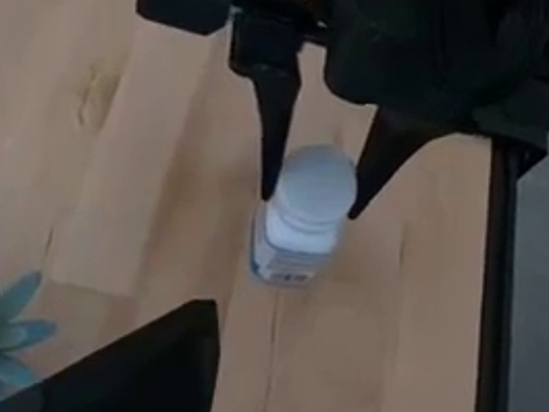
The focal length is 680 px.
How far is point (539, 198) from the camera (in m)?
1.51
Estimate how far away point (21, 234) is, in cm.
34.6
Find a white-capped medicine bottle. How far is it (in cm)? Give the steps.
Location: (304, 215)
Edges: (272, 200), (339, 233)
Span in the image = √((339 - 272)² + (233 - 200)²) = 75 px
Real span ≈ 3.6 cm
Depth = focal length × real span / span in the image = 680 × 3.6 / 75 = 32.6 cm
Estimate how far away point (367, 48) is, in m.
0.22
